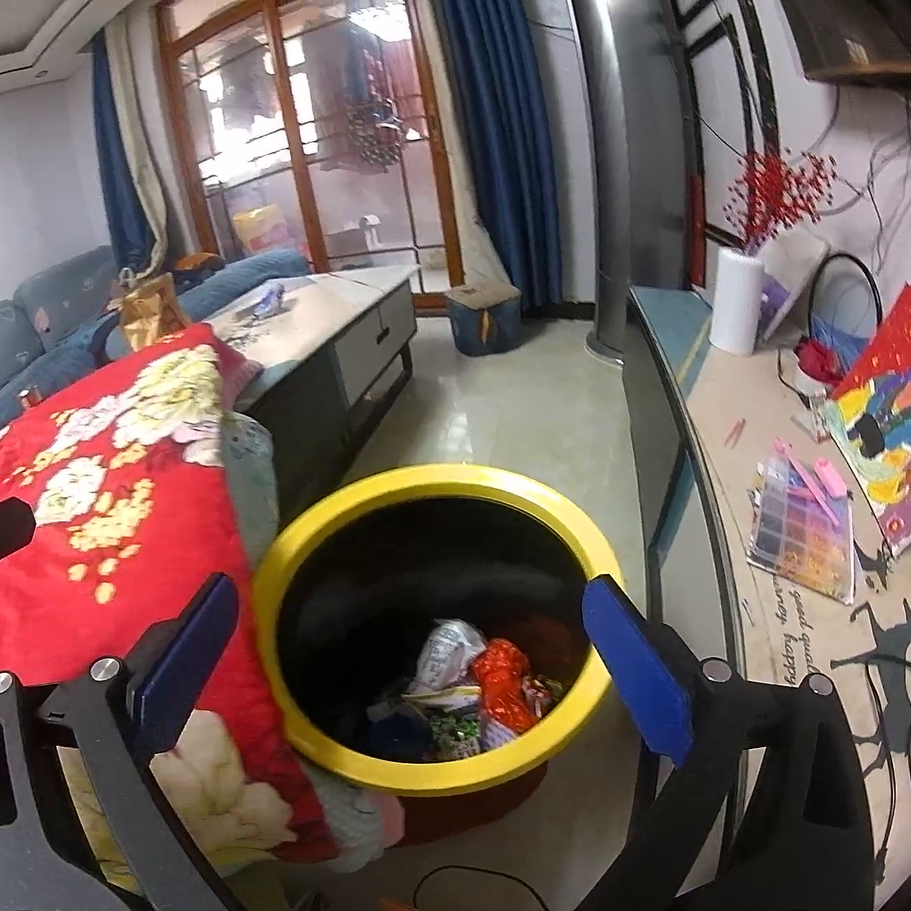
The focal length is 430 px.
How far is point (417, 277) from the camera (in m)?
2.27
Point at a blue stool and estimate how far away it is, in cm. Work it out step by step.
Location: (485, 324)
Edge pixels: (450, 324), (520, 313)
Apparent size = √((520 − 450)² + (324 − 313)²) = 71 px
Physical size ≈ 28.8 cm
Depth = focal length × physical size ÷ apparent size = 430 × 28.8 ÷ 71 = 174.4 cm
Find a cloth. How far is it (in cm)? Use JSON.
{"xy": [116, 466], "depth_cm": 35.5}
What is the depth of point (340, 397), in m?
1.14
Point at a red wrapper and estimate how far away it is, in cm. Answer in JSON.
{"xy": [502, 668], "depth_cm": 40.2}
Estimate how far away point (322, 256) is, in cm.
228.3
